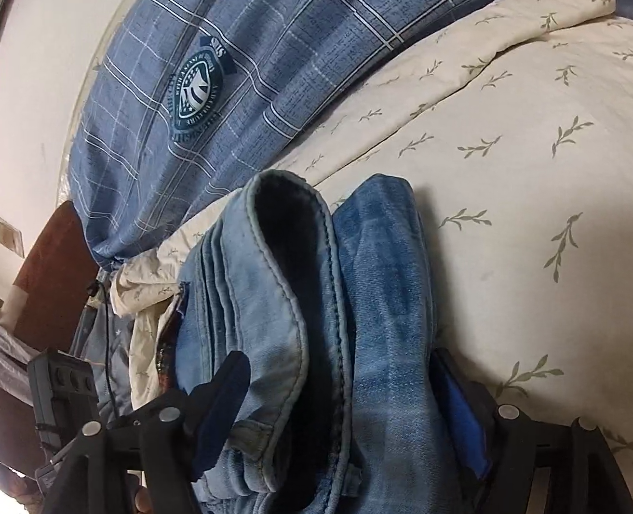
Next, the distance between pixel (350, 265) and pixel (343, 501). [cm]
10
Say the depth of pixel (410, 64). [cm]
22
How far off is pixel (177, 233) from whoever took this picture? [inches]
19
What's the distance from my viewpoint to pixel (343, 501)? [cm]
8
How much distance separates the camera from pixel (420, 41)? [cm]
22
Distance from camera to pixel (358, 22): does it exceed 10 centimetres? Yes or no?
yes
